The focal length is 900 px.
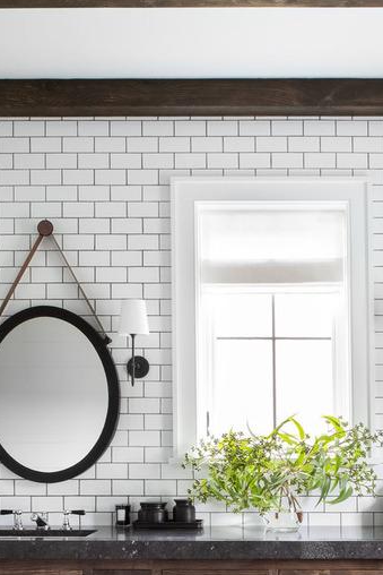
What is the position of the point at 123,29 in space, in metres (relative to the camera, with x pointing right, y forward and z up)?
(-0.27, 3.97, 1.05)

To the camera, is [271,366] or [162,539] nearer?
[162,539]

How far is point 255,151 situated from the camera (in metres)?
4.56

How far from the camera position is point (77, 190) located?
461cm

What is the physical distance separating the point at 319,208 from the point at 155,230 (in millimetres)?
814

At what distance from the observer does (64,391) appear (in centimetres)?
445

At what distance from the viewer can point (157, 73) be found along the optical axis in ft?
14.4

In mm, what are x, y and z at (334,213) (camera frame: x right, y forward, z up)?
(714, 4513, 362)

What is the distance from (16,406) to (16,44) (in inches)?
64.7

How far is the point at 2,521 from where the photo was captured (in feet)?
14.2

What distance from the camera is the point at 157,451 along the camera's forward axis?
14.3 ft

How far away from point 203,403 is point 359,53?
1751 mm

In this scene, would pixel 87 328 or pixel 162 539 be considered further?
pixel 87 328

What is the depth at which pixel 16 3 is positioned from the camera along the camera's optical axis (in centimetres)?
351

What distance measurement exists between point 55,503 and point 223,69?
219 cm

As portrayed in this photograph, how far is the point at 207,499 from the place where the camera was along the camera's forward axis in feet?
13.4

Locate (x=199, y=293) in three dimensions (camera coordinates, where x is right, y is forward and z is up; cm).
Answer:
(4, 446, -4)

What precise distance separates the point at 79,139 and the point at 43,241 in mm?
532

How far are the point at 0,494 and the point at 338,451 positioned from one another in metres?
1.66

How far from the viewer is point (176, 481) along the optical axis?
431cm
